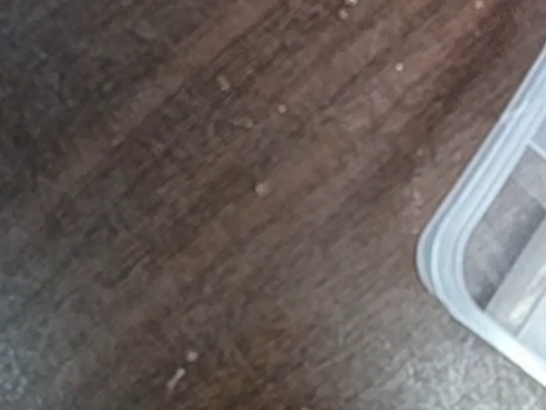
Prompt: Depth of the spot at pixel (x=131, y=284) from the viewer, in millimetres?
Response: 95 mm

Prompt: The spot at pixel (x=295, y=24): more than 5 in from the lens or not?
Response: No

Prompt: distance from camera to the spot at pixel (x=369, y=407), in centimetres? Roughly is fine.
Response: 10 cm

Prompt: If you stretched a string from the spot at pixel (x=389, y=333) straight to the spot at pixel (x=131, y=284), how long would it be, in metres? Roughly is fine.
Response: 0.04 m

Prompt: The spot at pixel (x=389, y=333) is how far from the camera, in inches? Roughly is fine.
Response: 4 in

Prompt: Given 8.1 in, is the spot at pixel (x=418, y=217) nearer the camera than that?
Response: Yes

